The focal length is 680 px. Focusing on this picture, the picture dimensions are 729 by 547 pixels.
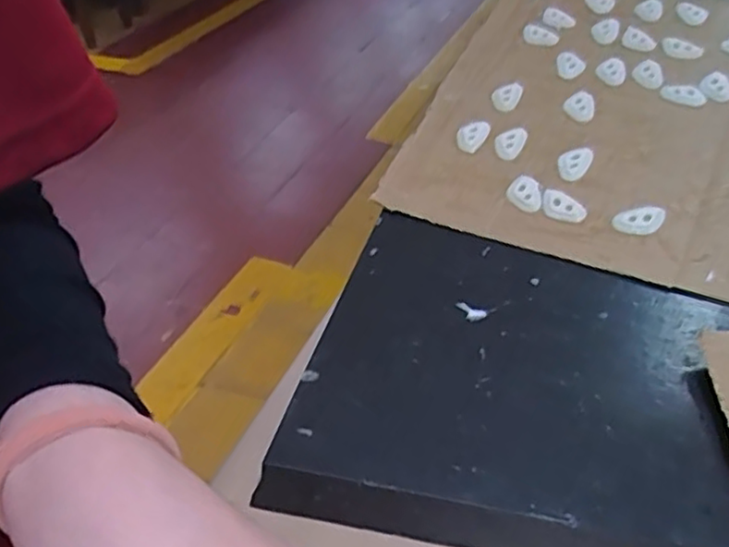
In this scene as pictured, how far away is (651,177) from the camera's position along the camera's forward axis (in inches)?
13.69

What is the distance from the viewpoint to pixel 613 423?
250mm

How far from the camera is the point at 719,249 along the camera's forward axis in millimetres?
312

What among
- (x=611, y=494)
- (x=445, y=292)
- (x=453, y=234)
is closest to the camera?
(x=611, y=494)

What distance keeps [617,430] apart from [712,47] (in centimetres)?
26.8

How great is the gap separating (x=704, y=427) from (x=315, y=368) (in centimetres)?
15.2

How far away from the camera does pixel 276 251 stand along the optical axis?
68.64 inches

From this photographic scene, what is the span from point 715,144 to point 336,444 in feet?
0.852

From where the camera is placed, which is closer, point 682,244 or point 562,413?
point 562,413

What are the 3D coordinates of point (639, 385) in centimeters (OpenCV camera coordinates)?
(11.1, 4.5, 26.3)

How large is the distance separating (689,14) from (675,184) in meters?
0.143

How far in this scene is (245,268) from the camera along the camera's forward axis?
5.026 feet

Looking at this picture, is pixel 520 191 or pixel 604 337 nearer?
pixel 604 337

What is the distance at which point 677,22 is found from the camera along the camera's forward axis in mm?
415

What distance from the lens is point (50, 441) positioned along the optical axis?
0.180 meters

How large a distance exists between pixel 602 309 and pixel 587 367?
0.128 feet

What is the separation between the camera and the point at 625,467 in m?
0.233

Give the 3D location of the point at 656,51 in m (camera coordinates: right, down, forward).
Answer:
(0.177, -0.134, 0.408)

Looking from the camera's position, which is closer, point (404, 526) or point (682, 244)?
point (404, 526)

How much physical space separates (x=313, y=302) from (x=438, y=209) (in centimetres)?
112.1

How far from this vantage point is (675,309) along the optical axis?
0.965 feet

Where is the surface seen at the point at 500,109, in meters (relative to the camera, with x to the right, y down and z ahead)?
(0.082, -0.097, 0.407)

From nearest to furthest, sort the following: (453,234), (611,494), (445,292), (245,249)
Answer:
(611,494), (445,292), (453,234), (245,249)
